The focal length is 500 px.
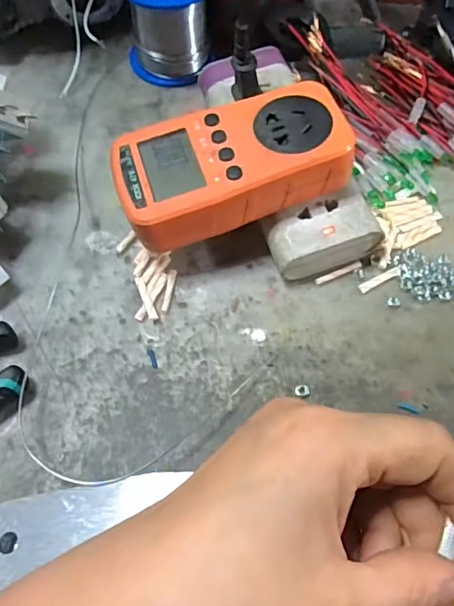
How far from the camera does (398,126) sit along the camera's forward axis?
0.336 metres

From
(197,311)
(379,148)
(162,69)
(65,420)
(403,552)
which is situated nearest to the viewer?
(403,552)

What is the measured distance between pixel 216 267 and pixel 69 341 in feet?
0.311

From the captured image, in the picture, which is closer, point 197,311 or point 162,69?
point 197,311

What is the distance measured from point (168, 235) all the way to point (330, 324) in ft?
0.341

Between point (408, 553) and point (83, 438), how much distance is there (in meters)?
0.161

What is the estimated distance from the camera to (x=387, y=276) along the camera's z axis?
29.5cm

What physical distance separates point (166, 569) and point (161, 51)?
13.86 inches

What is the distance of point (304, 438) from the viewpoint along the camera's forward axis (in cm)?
14.1

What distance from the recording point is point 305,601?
13.3 cm

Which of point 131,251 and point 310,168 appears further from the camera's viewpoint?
point 131,251

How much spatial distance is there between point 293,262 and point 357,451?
0.149 metres

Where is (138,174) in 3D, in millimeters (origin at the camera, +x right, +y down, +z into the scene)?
(-47, -69, 268)

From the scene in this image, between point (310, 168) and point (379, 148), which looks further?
point (379, 148)

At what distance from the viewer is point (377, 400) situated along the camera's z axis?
262mm

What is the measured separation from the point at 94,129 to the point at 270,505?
302mm

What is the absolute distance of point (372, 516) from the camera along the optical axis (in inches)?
6.97

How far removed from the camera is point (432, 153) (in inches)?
13.24

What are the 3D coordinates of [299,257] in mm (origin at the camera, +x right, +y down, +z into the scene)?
(40, -25, 276)

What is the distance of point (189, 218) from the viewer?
0.260m

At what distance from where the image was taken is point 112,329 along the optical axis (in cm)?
28.2

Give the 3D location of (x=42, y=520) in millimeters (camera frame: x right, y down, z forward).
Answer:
(-81, 95, 222)

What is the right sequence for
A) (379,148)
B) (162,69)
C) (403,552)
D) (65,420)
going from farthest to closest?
(162,69), (379,148), (65,420), (403,552)
